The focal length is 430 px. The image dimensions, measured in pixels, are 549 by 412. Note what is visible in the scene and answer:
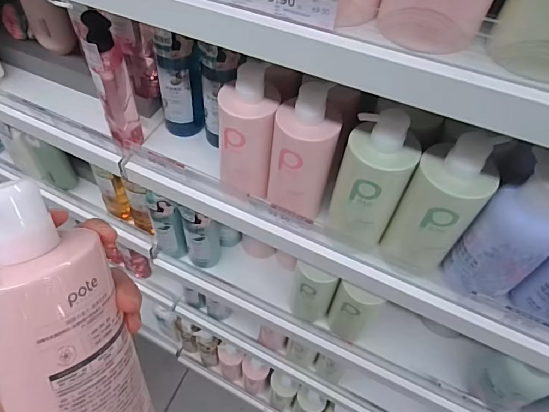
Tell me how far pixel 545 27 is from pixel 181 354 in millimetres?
1312

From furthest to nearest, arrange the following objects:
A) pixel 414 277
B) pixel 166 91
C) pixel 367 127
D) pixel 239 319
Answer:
pixel 239 319, pixel 166 91, pixel 414 277, pixel 367 127

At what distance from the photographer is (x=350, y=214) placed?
552 mm

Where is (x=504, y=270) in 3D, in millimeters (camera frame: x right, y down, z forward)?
(250, 70, 512)

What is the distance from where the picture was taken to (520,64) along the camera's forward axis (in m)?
0.334

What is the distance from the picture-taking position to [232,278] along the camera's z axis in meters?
0.935

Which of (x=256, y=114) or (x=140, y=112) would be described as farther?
(x=140, y=112)

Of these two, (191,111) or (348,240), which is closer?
(348,240)

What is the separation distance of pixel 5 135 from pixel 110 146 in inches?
14.65

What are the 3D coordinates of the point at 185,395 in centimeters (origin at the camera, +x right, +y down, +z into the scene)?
(-29.4, 61.0, 139.6)

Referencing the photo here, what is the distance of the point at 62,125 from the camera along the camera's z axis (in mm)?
696

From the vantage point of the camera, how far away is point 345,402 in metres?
1.123

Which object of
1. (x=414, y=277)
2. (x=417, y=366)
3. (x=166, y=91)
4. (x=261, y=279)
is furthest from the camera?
(x=261, y=279)

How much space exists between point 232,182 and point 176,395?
105.7cm

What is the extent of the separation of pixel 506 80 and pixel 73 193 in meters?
0.912

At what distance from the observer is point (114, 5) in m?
0.428

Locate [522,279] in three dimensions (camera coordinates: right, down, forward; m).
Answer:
(0.271, 0.080, 0.519)

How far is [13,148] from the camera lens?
897 mm

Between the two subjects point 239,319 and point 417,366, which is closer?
point 417,366

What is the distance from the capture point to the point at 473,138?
450mm

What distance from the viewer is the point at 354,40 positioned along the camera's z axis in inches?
14.36

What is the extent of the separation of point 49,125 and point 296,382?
0.879 m

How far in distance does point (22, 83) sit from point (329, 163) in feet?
2.091
